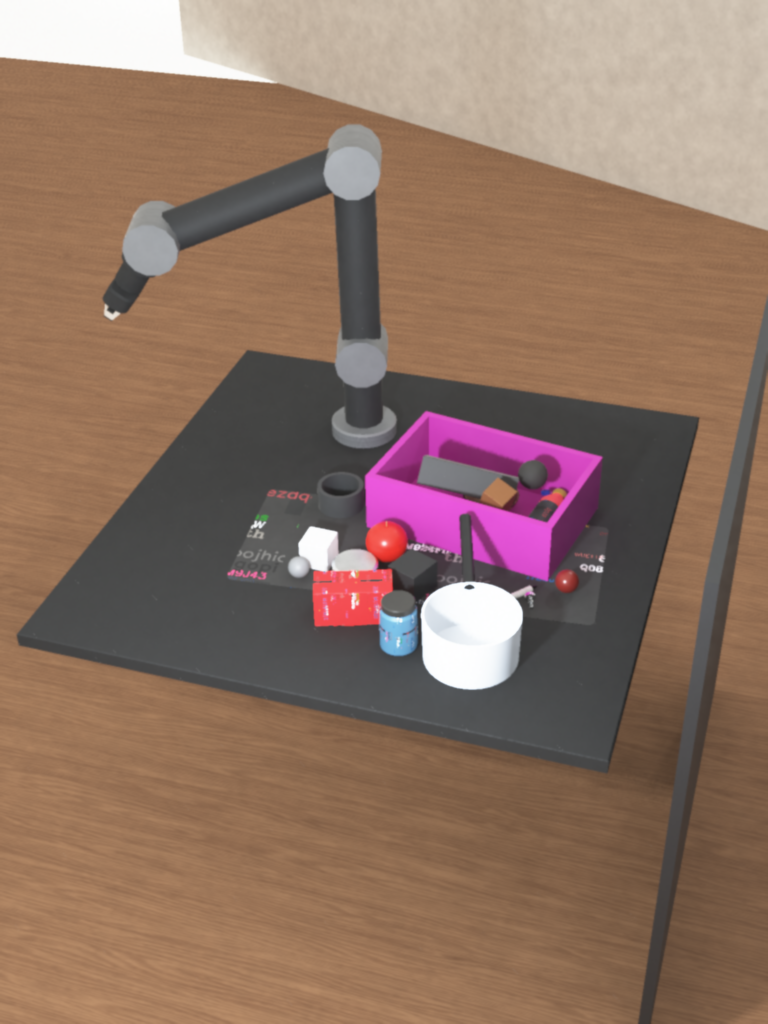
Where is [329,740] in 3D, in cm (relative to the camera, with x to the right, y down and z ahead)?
(-13.0, 54.4, 332.4)

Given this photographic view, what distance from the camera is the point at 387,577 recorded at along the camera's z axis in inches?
97.53

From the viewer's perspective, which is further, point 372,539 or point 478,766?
point 478,766

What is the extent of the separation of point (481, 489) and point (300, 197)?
649 mm

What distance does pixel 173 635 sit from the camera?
2473 mm

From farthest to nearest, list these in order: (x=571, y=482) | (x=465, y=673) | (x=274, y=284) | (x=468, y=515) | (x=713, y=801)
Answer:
(x=274, y=284) → (x=713, y=801) → (x=571, y=482) → (x=468, y=515) → (x=465, y=673)

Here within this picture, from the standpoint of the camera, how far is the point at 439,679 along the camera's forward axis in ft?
7.77

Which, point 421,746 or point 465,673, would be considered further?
point 421,746

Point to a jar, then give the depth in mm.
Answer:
(398, 623), 2369 mm

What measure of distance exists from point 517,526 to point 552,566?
0.352 ft

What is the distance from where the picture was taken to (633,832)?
3080mm

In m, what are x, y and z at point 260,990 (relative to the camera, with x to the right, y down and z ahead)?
(-0.245, 0.948, 2.768)

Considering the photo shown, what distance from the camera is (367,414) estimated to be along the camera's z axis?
2.93m

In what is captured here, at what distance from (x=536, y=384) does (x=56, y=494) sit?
5.258ft

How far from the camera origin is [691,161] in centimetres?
568.1

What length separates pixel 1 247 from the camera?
5.58 metres

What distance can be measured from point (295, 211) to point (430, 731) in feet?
12.77

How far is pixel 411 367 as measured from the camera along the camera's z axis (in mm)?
4750

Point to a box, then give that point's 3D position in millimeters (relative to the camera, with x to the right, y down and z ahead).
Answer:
[349, 596], at (-60, 148, 2448)
